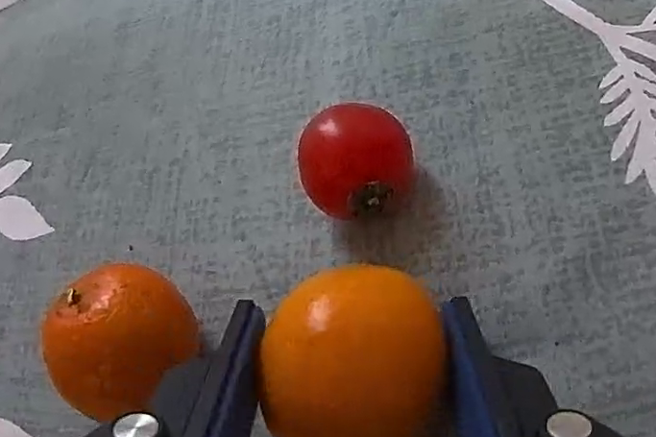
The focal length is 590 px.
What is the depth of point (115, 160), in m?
0.197
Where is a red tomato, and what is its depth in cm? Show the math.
Position in the image: (354, 149)
Endpoints: (298, 168), (412, 150)
Size in the image = sqrt((412 - 298)^2 + (168 - 150)^2) = 115 px
Real size: about 2.8 cm
Depth = focal length * real size / size in the image = 590 * 2.8 / 115 = 14.4 cm
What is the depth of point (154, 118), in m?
0.203
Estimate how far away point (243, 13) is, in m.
0.225
